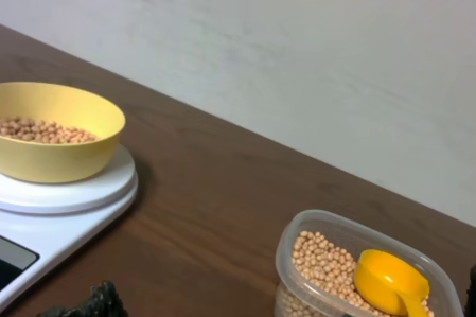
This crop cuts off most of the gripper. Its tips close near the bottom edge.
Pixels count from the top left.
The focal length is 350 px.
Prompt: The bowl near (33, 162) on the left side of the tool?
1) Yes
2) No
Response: 1)

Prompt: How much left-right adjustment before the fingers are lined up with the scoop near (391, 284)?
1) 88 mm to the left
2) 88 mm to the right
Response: 2)

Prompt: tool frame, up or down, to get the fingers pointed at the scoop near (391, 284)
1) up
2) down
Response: 2)

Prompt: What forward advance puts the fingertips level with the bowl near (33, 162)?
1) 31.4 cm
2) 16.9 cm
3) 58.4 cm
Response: 2)

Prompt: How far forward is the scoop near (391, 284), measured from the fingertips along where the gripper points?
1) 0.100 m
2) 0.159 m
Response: 2)

